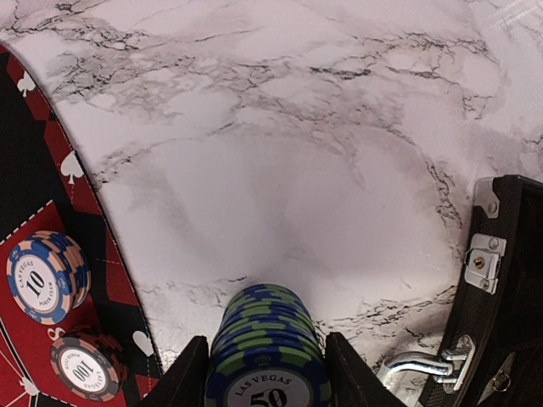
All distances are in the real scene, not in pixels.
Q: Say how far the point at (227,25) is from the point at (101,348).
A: 16.2 cm
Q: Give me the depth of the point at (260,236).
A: 12.8 cm
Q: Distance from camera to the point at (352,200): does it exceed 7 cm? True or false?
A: true
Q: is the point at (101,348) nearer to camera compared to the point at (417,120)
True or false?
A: true
